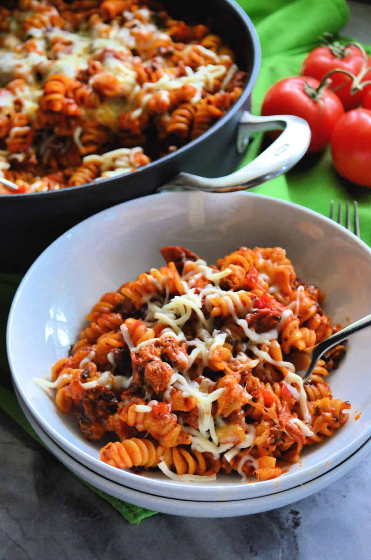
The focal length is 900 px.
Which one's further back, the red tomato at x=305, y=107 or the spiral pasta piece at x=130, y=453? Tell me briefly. Probably the red tomato.
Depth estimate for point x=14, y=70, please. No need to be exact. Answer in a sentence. The camera is 0.60 m from point x=14, y=70.
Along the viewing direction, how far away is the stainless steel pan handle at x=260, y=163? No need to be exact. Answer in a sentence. That's 0.51 m.
